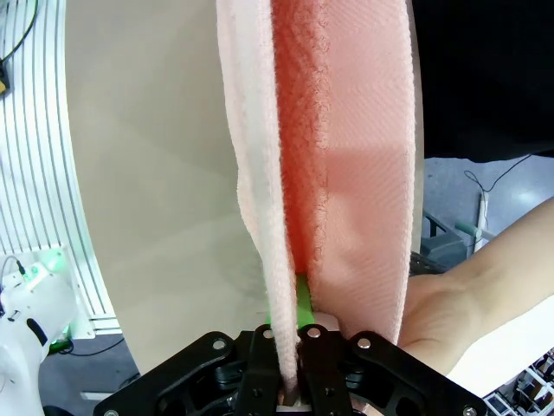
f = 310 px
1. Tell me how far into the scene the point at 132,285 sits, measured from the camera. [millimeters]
485
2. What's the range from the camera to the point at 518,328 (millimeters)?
812
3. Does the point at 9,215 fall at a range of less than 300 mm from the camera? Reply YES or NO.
NO
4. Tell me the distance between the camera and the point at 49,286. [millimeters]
530
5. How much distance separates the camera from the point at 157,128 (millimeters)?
429
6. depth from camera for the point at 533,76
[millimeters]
302
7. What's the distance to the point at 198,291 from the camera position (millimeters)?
513
